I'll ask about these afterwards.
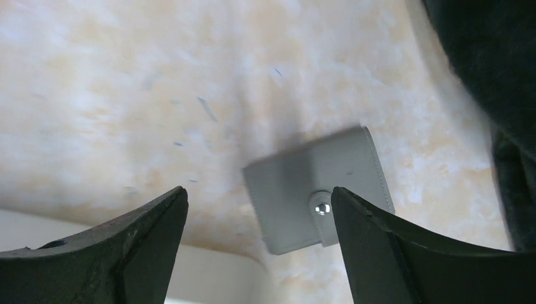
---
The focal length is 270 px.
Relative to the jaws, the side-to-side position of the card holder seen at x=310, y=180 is four centimetres right.
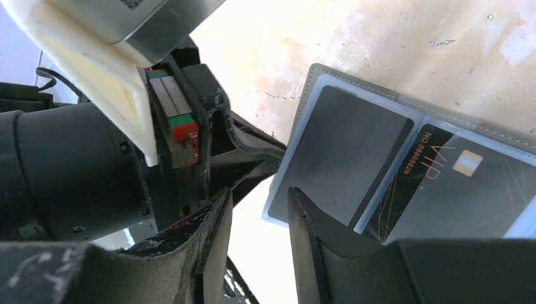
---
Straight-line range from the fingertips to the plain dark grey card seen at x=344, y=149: five centimetres.
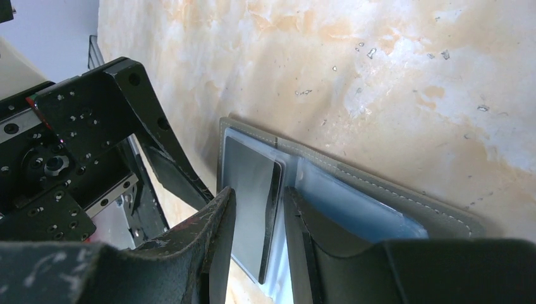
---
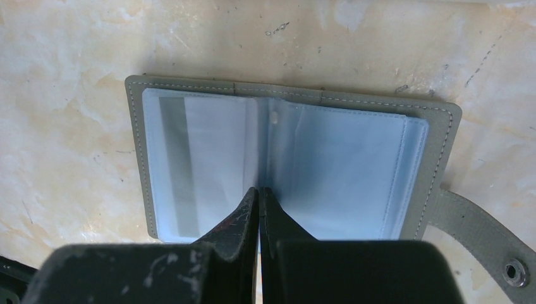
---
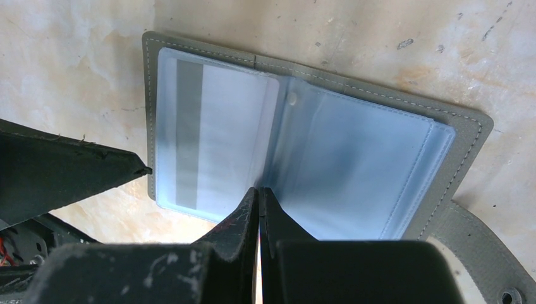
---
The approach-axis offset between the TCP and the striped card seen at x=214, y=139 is two centimetres.
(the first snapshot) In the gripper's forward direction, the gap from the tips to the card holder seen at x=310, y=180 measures four centimetres.
